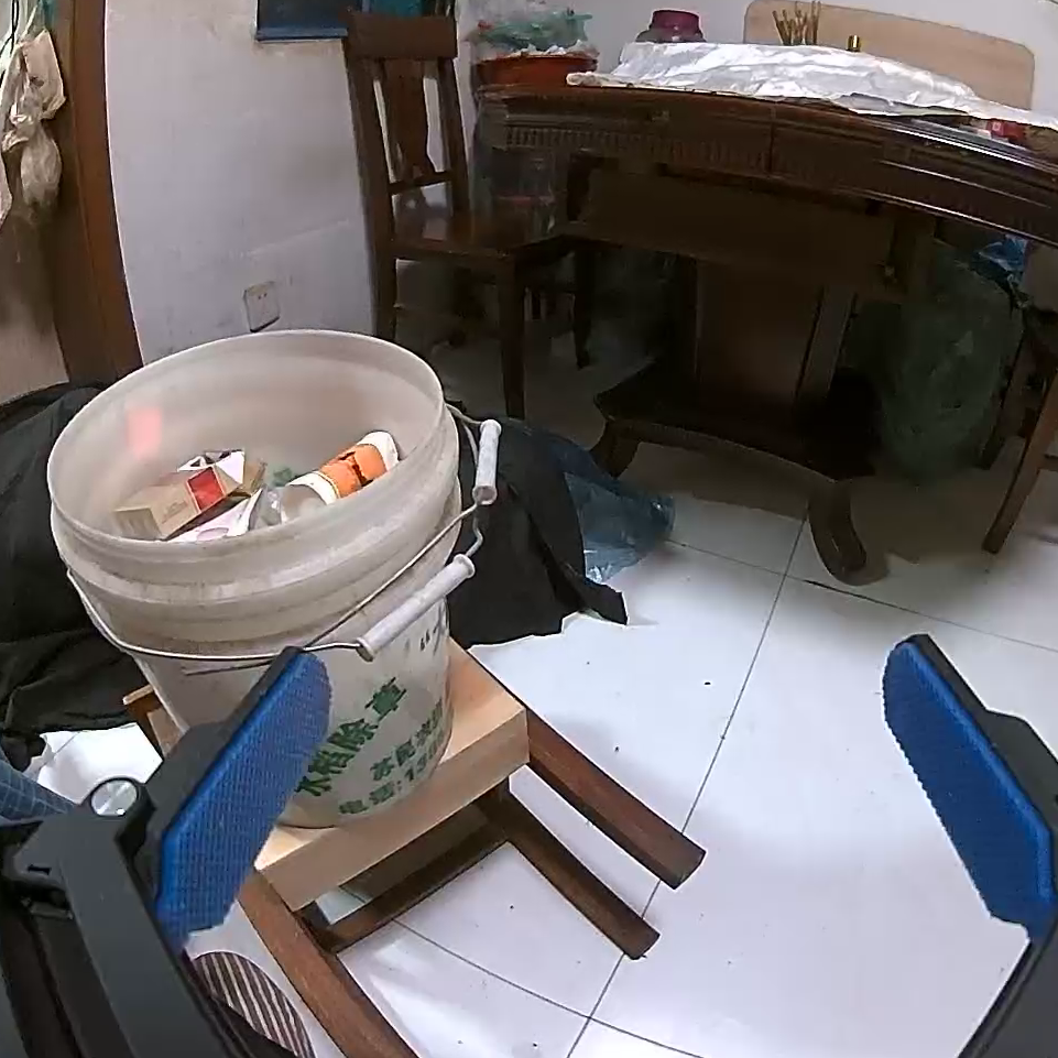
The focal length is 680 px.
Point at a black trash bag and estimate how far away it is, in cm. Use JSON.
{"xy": [525, 586], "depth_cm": 92.0}
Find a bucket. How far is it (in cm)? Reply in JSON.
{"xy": [202, 615], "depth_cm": 23.8}
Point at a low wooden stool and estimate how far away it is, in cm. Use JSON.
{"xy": [293, 874], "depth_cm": 36.2}
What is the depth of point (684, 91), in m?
0.579
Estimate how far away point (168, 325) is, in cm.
101.6
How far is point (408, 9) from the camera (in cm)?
152.3
